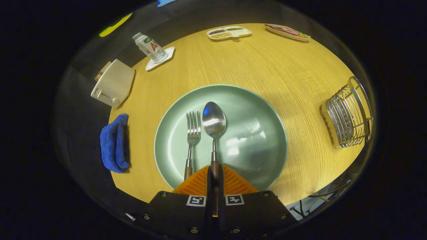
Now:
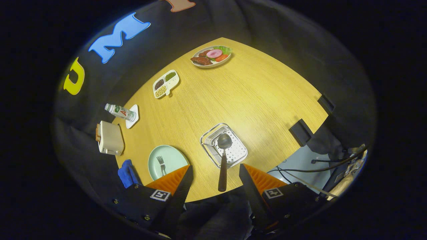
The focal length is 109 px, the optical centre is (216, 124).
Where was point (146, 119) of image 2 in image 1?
[183, 59]
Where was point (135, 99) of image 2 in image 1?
[175, 43]
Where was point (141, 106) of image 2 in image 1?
[180, 48]
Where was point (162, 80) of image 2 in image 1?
[223, 30]
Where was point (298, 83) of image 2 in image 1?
out of view
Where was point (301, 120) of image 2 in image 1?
out of view
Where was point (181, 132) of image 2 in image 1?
[262, 79]
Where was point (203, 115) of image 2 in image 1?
[298, 71]
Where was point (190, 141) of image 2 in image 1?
[282, 98]
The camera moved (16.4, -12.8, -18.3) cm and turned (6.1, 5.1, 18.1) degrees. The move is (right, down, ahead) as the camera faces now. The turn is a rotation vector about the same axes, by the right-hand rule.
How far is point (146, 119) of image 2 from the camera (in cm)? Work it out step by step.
In image 1: (183, 59)
Lens distortion: too large to triangulate
Estimated depth ≈ 45.6 cm
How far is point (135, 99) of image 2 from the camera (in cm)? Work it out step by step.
In image 1: (175, 43)
Lens distortion: too large to triangulate
Estimated depth ≈ 57.2 cm
